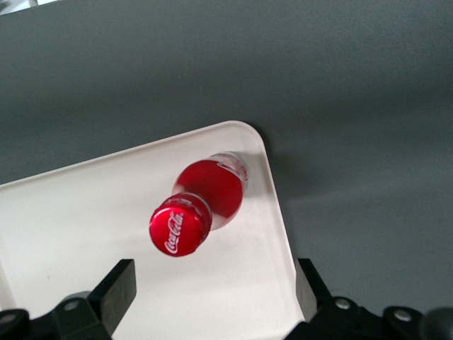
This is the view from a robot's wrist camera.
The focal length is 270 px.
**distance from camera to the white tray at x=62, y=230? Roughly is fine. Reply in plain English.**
That's 34 centimetres.

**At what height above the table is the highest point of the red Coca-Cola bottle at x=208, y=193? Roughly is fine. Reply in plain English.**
Its top is 17 centimetres up.

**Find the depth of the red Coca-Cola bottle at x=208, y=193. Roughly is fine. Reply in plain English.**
Estimated at 17 centimetres.

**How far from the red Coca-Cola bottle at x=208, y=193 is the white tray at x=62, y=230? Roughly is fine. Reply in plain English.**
That's roughly 26 centimetres.

